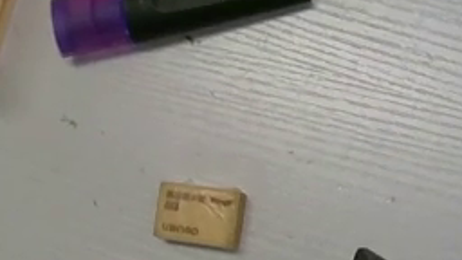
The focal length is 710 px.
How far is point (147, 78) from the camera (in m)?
0.295
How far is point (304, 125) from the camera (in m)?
0.276
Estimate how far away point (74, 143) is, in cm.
30.3
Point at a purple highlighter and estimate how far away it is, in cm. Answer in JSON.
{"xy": [147, 8], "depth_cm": 28.1}
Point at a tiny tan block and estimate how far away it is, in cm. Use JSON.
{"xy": [194, 215], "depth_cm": 27.5}
